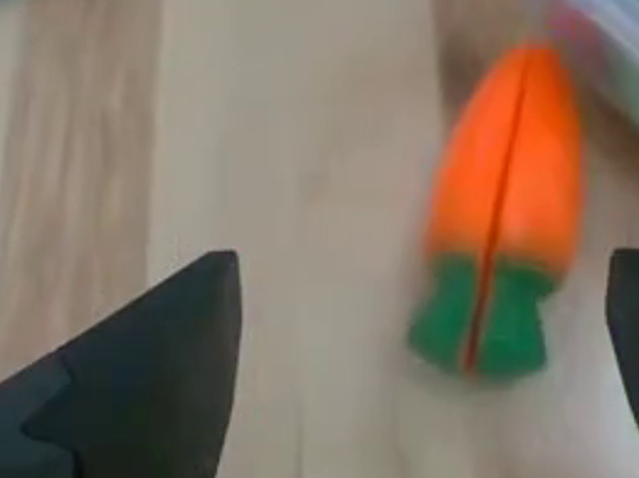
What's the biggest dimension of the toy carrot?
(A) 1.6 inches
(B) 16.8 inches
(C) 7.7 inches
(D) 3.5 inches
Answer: D
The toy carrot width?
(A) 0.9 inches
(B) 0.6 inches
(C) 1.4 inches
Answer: C
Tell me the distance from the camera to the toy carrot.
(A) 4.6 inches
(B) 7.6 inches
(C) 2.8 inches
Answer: B
